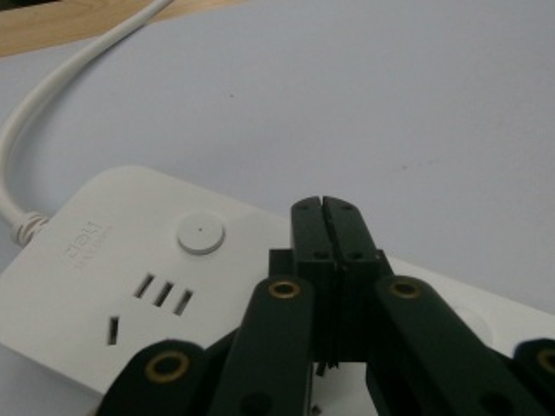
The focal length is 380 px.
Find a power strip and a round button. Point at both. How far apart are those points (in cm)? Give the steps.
Power strip: pixel (137, 273), depth ≈ 11.0 cm
Round button: pixel (202, 226), depth ≈ 11.9 cm
Gap in the image plane ≈ 2.2 cm
Depth gap = 11.9 - 11.0 = 0.9 cm
Straight-line distance = √(gap in the image plane² + depth gap²) = √(2.2² + 0.9²) = 2.4 cm
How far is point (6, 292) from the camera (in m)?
0.104
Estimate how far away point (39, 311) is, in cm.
10.2
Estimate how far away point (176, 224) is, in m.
0.120
